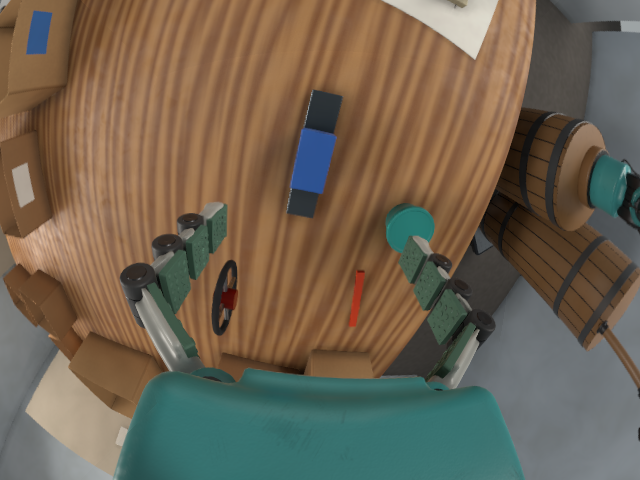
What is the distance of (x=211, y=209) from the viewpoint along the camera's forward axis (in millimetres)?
125

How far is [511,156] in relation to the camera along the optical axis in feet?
1.895

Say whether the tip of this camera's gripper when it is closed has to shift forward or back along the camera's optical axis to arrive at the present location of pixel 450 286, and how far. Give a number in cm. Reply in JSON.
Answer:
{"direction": "back", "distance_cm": 4.4}

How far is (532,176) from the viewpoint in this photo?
50.5 cm

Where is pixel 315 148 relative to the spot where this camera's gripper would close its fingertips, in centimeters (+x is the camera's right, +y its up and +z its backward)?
(-0.5, 12.7, -17.6)

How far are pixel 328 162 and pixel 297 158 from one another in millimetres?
45

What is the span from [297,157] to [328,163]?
46mm

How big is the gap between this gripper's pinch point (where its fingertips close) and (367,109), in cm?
30.7

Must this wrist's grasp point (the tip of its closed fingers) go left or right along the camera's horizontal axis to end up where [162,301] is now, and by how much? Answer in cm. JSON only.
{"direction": "left", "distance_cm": 5.0}

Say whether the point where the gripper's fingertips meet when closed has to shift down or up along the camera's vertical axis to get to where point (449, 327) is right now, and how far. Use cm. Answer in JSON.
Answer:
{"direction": "down", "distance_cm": 4.3}

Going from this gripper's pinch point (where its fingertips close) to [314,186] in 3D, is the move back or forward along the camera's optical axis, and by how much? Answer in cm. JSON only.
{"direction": "forward", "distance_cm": 20.5}

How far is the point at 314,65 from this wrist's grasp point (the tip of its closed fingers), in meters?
0.324

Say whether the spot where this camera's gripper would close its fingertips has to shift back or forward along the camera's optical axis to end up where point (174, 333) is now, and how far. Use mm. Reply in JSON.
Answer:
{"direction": "back", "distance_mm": 93}

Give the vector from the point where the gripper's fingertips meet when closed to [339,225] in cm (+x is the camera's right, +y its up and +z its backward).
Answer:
(3.8, 2.5, -31.1)

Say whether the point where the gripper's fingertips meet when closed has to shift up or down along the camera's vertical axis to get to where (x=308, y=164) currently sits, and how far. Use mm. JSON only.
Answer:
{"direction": "up", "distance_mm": 106}

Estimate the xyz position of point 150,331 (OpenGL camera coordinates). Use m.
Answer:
(-0.054, -0.029, -0.060)

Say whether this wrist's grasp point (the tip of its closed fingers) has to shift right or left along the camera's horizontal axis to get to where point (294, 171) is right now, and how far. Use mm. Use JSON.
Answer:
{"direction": "left", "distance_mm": 36}

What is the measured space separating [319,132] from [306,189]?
87mm

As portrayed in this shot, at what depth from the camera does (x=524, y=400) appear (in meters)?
1.083

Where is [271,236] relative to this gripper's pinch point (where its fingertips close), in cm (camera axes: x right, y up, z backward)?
(-9.5, 0.4, -31.9)
